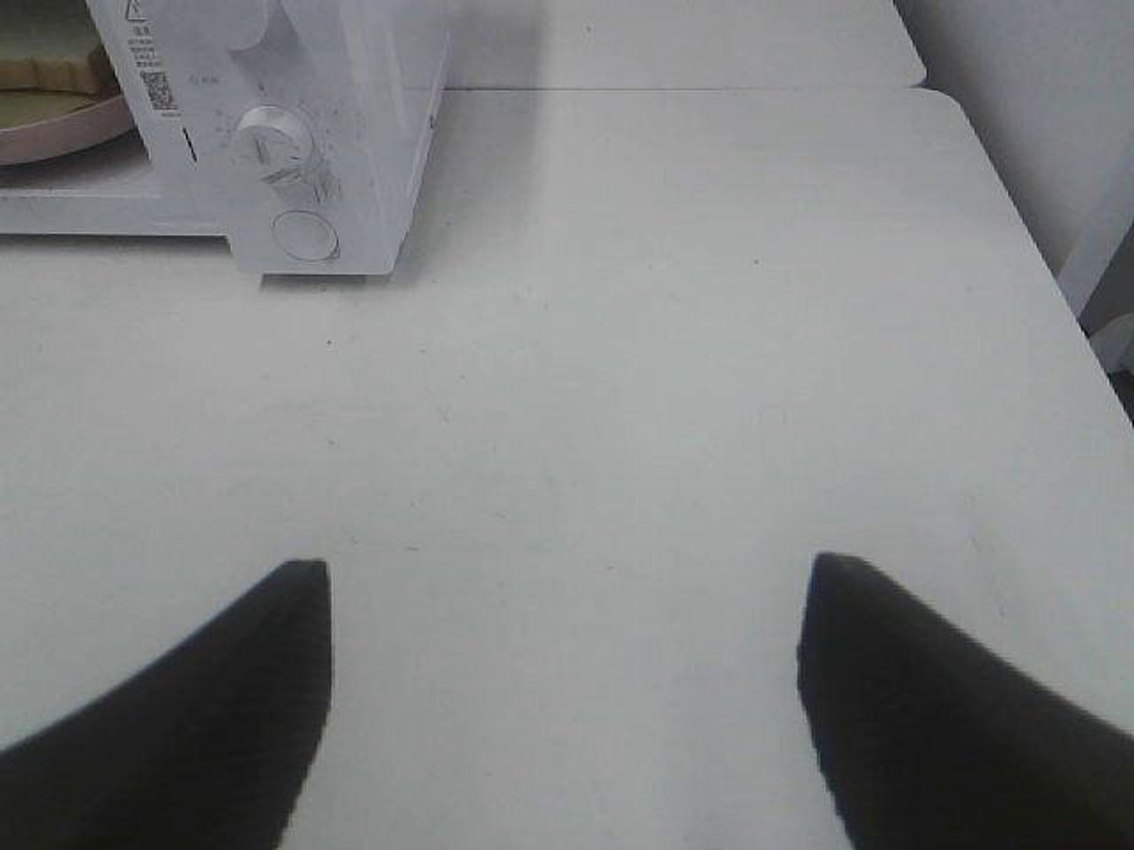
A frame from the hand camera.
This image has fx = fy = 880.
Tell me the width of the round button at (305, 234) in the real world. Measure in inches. ~1.4 inches
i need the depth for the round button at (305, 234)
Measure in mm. ~507 millimetres
